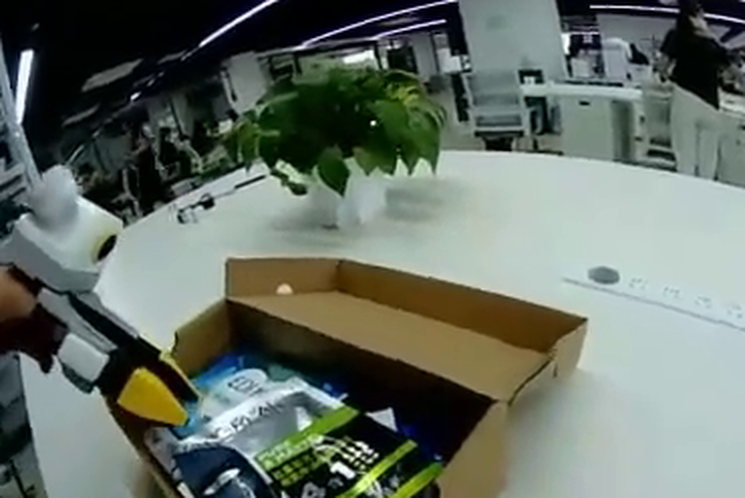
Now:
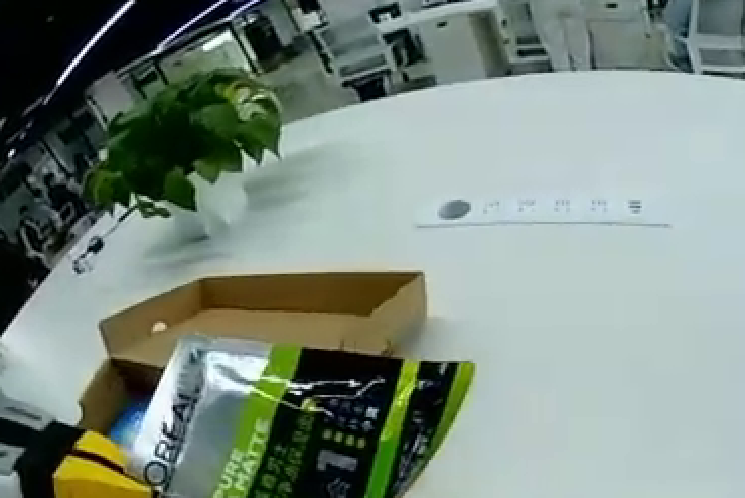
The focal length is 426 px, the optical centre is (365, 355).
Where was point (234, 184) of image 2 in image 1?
[379, 185]
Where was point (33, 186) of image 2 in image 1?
[146, 134]
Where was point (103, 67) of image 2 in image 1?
[245, 45]
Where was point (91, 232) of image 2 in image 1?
[204, 190]
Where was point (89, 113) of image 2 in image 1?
[219, 85]
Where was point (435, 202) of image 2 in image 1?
[586, 263]
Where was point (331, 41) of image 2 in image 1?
[475, 88]
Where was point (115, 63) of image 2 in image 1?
[258, 46]
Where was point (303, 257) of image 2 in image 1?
[443, 274]
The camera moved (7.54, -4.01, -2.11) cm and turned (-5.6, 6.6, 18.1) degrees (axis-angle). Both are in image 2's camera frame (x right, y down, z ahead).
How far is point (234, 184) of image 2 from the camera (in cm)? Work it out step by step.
Same point in image 1: (379, 185)
Lens distortion: too large to triangulate
Estimated depth ~ 71.0 cm
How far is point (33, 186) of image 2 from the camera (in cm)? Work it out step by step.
Same point in image 1: (146, 134)
Lens distortion: too large to triangulate
Estimated depth ~ 441.3 cm
